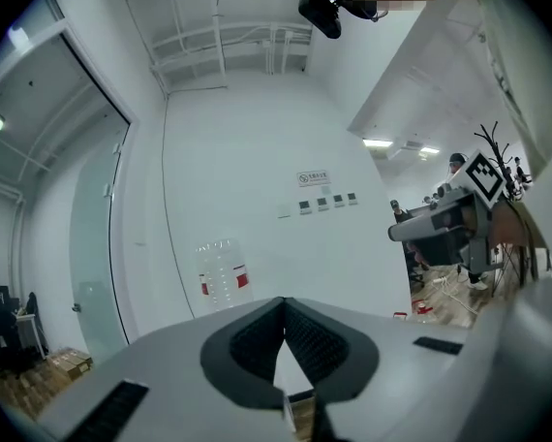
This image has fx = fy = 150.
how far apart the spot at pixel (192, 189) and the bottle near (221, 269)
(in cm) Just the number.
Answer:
64
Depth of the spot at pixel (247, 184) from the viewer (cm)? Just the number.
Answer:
100
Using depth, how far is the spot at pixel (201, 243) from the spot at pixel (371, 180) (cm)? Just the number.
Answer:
143
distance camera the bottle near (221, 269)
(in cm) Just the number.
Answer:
65
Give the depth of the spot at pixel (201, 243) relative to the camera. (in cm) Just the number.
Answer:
88
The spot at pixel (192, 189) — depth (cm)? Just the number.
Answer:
95
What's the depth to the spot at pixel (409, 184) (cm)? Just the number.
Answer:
391
